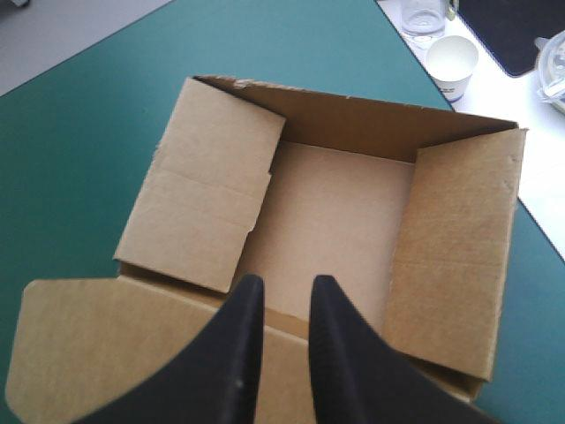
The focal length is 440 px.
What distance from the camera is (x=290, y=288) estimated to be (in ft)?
1.315

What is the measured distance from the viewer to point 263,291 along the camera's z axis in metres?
0.112

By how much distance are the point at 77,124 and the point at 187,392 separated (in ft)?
1.833

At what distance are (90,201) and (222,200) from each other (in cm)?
24.0

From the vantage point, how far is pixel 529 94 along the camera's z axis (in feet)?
1.948

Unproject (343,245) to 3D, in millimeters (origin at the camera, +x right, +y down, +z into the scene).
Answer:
(57, 49, 401)

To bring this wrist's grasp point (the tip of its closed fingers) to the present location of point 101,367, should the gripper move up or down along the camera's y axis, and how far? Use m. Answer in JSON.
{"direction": "down", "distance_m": 0.090}

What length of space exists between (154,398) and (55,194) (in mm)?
531

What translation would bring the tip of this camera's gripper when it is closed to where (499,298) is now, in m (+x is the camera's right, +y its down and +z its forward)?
(0.131, 0.033, 0.145)

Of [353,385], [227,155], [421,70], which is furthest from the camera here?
[421,70]

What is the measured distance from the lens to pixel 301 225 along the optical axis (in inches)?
16.41

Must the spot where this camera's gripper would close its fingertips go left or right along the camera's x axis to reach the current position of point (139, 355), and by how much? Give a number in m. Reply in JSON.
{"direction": "left", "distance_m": 0.099}

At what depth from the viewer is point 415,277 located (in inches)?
13.26

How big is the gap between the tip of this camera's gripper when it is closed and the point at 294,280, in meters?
0.284

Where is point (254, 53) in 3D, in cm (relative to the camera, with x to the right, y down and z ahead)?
(-3.2, -16.5, 52.1)

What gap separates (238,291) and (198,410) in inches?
1.77

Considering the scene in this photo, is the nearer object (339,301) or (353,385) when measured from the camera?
(353,385)

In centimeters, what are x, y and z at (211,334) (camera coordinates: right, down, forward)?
(-1.4, 2.8, 8.6)

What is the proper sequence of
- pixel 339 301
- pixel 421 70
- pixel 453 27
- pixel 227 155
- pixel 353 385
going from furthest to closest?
pixel 453 27
pixel 421 70
pixel 227 155
pixel 339 301
pixel 353 385

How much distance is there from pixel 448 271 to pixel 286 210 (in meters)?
0.166

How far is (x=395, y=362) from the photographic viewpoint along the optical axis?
0.078 m

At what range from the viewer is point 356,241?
1.308 ft

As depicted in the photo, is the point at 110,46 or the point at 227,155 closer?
the point at 227,155

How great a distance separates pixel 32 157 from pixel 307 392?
0.466 m

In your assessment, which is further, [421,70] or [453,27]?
[453,27]

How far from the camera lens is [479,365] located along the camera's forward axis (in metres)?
0.260

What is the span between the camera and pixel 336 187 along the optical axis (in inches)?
16.57
